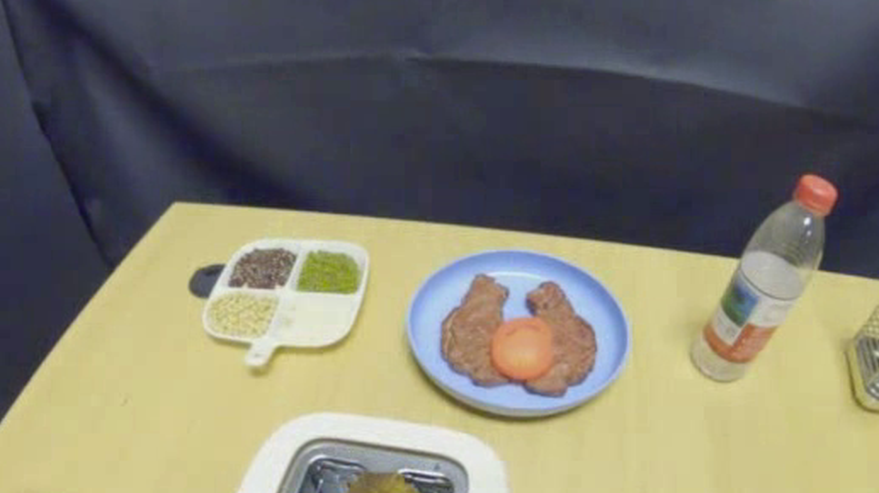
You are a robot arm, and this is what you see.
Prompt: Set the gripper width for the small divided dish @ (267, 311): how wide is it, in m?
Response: 0.156 m

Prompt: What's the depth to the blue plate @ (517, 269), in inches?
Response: 22.4 in

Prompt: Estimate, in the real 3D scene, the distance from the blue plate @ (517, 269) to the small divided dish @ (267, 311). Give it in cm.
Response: 26.1 cm

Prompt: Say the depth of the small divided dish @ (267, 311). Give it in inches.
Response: 20.4 in

